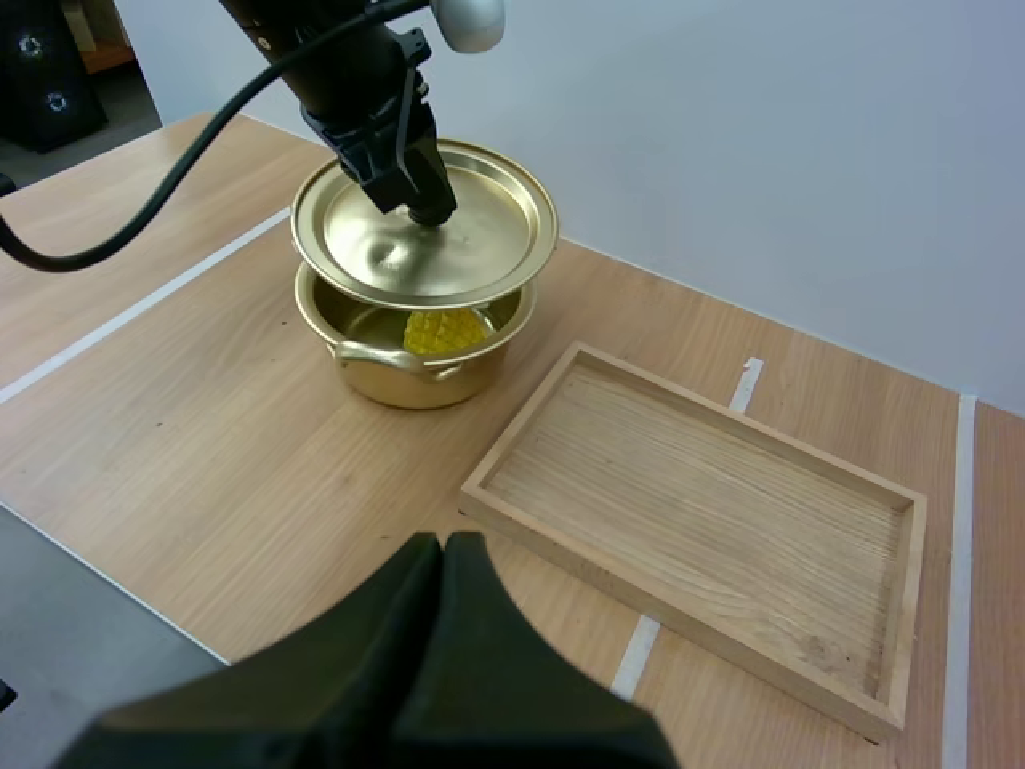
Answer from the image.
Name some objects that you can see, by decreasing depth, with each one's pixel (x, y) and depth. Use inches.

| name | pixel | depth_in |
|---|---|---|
| gold pot | [364, 340] | 18.6 |
| yellow corn | [449, 330] | 16.6 |
| wooden tray | [795, 564] | 14.8 |

